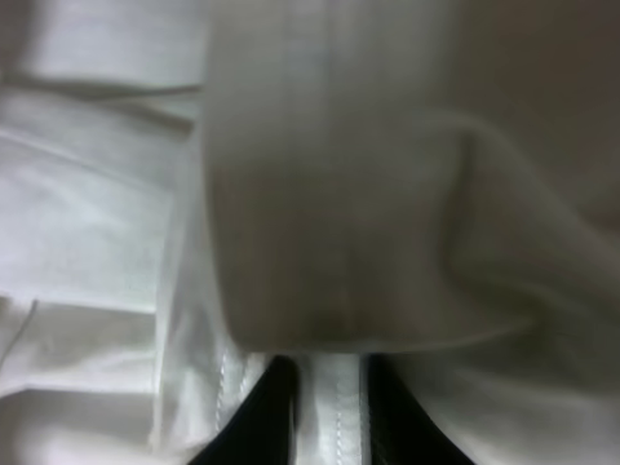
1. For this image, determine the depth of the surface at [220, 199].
3.2 inches
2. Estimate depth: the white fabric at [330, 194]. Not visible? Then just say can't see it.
3.2 inches
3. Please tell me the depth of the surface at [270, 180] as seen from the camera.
3.2 inches
